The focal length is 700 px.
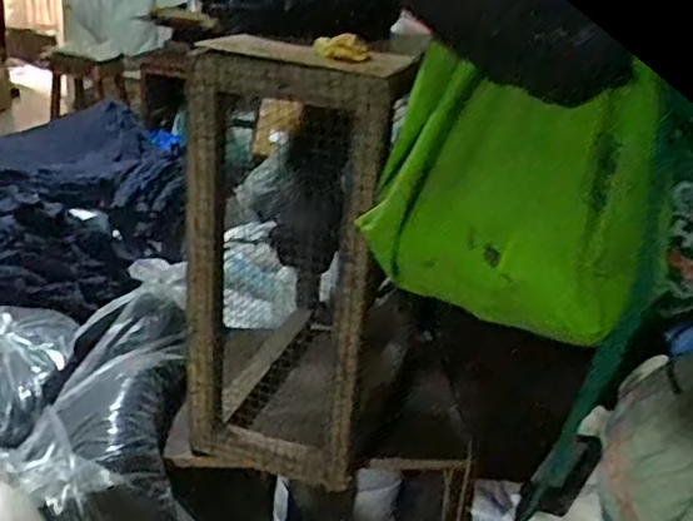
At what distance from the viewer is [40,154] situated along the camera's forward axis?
7.306 ft

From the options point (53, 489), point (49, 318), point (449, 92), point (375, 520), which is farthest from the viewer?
point (375, 520)

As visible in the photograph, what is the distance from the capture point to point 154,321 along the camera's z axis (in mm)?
1130

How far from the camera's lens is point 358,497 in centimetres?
154.6

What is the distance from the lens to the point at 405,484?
1503mm

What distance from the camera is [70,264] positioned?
152.5 cm

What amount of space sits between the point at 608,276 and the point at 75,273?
1265 mm

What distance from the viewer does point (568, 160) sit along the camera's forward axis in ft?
1.863

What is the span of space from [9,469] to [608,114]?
2.775 ft

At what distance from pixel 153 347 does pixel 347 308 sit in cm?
43.8

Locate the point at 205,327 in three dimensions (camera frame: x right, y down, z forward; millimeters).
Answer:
(-185, 88, 918)

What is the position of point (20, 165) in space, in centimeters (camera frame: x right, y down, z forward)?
(-102.3, -29.7, 219.8)

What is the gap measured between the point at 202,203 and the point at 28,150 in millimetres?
1702

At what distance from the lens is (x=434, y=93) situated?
64.4cm

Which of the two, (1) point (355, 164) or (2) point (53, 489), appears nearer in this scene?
(1) point (355, 164)

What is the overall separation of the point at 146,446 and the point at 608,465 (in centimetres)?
58.9

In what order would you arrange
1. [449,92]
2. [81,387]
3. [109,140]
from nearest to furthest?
[449,92], [81,387], [109,140]

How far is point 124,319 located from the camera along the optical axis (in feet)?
3.715

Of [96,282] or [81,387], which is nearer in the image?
[81,387]

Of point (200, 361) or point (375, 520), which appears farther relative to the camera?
point (375, 520)

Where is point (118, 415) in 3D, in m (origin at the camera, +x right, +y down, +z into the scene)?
(-0.317, 0.214, 0.971)

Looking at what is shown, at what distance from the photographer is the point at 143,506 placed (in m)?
0.908

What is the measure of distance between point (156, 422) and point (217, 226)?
32.0 centimetres
